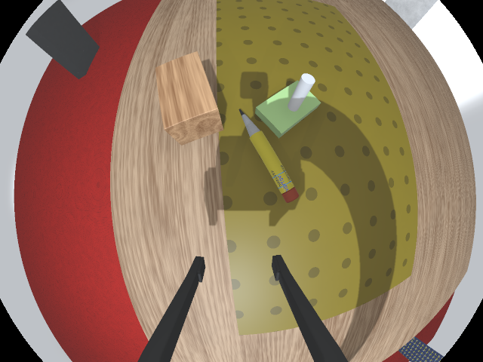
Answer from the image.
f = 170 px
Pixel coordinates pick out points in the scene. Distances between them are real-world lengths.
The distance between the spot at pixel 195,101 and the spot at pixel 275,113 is 3 in.
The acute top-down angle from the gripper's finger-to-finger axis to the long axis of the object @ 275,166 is 62 deg.
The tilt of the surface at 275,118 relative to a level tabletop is 0 deg.
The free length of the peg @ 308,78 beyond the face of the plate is 2 in.
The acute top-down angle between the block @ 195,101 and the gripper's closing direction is 72 deg.
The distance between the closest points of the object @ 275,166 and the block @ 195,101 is 1 in.
